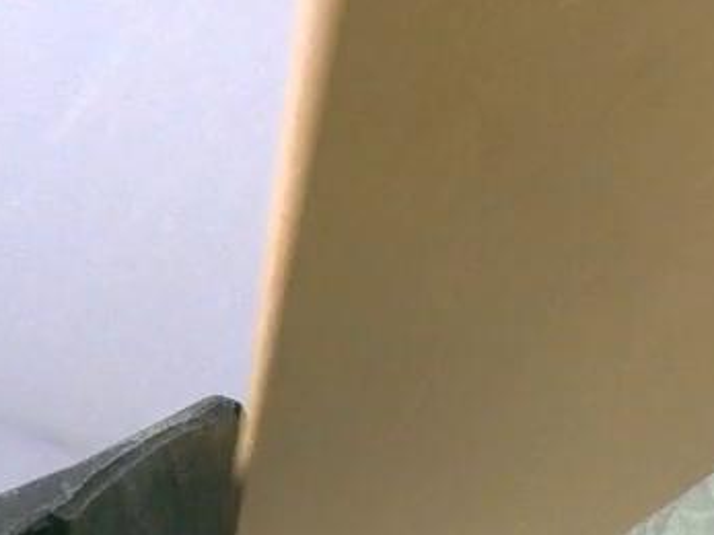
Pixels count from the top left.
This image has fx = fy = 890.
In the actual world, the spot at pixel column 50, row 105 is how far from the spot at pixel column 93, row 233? roughly 0.086 meters
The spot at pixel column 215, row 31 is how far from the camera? roughly 0.572 meters
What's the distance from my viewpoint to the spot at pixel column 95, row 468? roughly 0.116 meters
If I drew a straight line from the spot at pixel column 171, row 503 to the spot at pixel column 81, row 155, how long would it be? roughly 0.491 meters
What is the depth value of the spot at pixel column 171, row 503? roughly 0.123 meters
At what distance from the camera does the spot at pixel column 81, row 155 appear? roughly 0.583 meters
